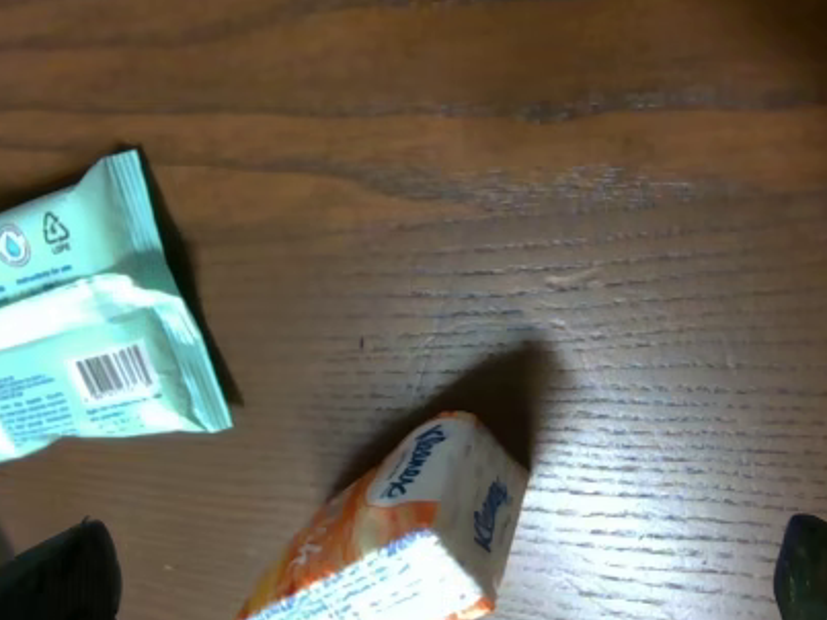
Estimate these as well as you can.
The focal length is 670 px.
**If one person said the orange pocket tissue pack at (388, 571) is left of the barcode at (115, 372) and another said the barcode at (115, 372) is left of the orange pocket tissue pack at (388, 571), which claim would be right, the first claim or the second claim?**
The second claim

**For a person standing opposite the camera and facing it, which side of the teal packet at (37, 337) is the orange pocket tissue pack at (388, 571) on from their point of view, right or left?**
Left

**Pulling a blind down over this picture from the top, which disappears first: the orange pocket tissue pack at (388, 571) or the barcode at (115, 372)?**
The barcode

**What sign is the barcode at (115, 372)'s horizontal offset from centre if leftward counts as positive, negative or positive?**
Positive

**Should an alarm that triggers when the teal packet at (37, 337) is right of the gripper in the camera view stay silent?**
Yes

